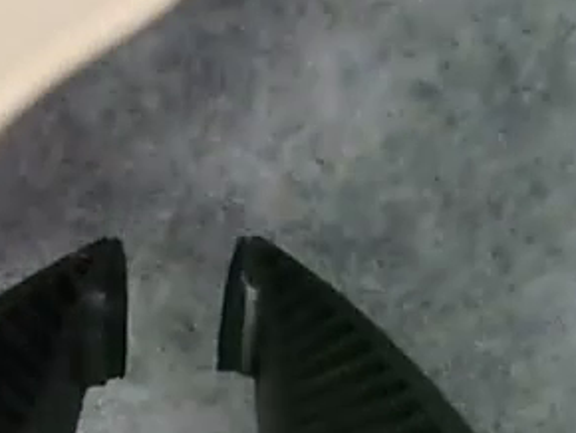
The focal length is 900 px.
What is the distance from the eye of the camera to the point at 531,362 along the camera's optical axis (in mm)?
210

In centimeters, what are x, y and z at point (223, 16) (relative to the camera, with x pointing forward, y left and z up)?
(16.2, 1.1, 3.6)

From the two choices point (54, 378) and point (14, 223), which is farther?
point (14, 223)

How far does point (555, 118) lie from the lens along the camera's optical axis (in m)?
0.19

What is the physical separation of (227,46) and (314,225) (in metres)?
0.04

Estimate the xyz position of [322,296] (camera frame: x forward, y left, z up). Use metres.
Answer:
(0.124, -0.004, -0.011)

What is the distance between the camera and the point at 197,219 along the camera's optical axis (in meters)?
0.17

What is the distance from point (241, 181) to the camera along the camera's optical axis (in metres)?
0.17

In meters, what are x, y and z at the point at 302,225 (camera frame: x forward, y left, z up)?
(0.181, -0.003, -0.002)

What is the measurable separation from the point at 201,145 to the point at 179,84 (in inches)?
0.50

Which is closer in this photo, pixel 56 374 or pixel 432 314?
pixel 56 374

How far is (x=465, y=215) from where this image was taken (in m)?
0.19

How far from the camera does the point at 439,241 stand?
0.632 feet

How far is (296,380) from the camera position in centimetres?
10.7

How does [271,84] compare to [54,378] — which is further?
[271,84]

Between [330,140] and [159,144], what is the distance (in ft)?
0.11

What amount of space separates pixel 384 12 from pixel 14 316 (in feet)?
0.31

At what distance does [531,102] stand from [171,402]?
9.4 centimetres

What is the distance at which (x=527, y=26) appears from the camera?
0.18m

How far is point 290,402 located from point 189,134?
75 millimetres

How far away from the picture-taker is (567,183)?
0.20m
